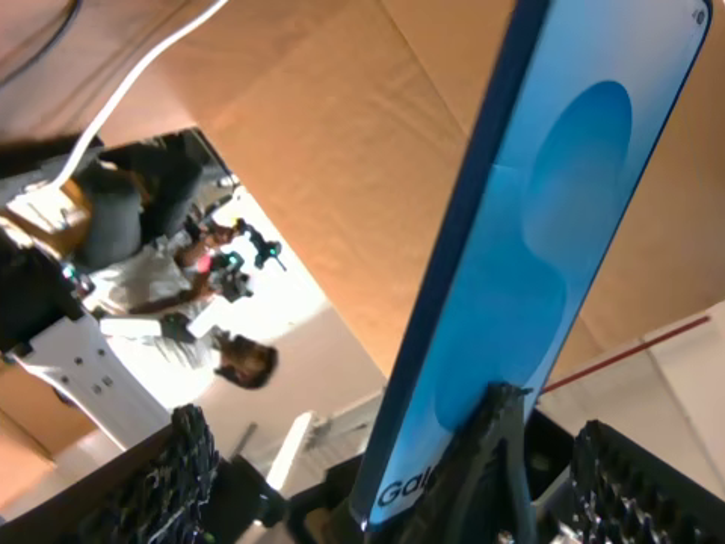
[request] Next: the point at x=606, y=497 or the point at x=565, y=244, which is closer to the camera? Tell me briefly.
[reply] Looks like the point at x=606, y=497.
[request] Range to the point at x=659, y=183? In millimetres, please. Tell me briefly.
[reply] Around 777 mm.
[request] Between the point at x=659, y=183 and the point at x=111, y=124, what's the distance? In millimetres, please. Tell me briefly.
[reply] Looks like 816 mm.
[request] I want to know how far the point at x=565, y=244 is from the point at x=80, y=361. In millimetres, please. Tell me briefly.
[reply] 441 mm or so.
[request] Along the viewing direction, how far away is the point at x=111, y=124? In millimetres, please. Tell me briefly.
[reply] Depth: 625 mm.
[request] Distance, the point at x=606, y=497 to the point at x=508, y=239? In millimetres, please. Tell me briefly.
[reply] About 61 mm.
[request] Give me the depth of the point at x=80, y=361. In millimetres, please. Tell me briefly.
[reply] Roughly 445 mm.
[request] What distance separates the point at x=163, y=62 from the camera? In millimetres, please. Answer in a sentence.
[reply] The point at x=163, y=62 sits about 559 mm away.
